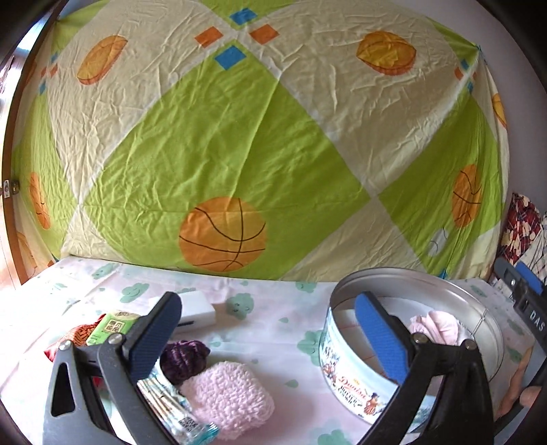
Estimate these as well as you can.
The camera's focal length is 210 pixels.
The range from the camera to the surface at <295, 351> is 227 millimeters.
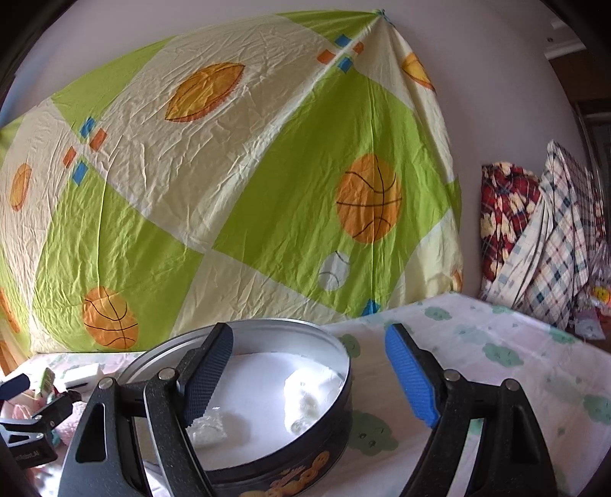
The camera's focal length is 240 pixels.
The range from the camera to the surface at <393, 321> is 398 millimeters.
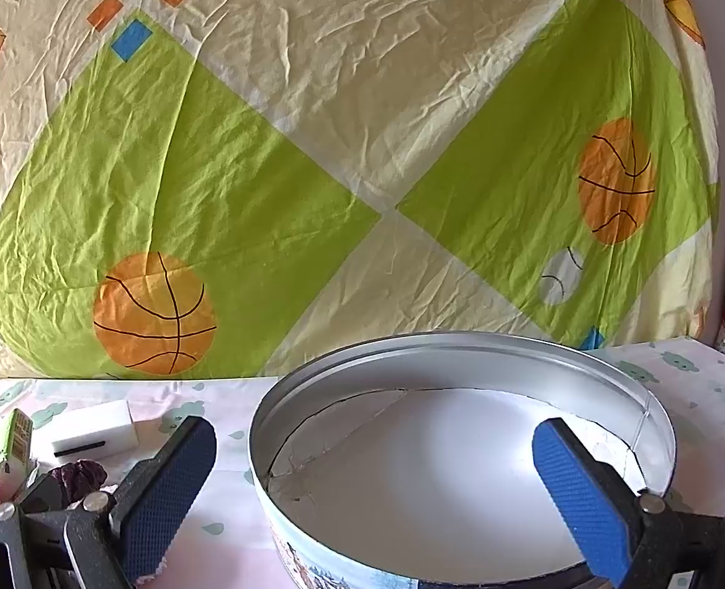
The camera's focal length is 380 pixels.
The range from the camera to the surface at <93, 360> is 368 millimeters.
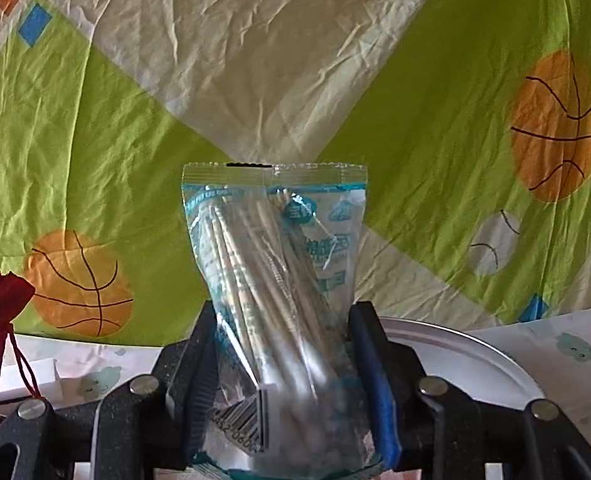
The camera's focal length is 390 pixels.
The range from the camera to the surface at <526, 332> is 369 millimeters.
